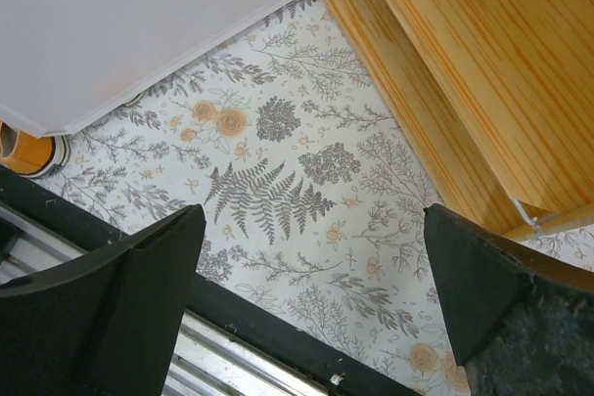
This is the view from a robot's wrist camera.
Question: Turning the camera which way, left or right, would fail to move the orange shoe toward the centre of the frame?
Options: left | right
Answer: right

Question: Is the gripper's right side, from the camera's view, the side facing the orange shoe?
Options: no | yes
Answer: no

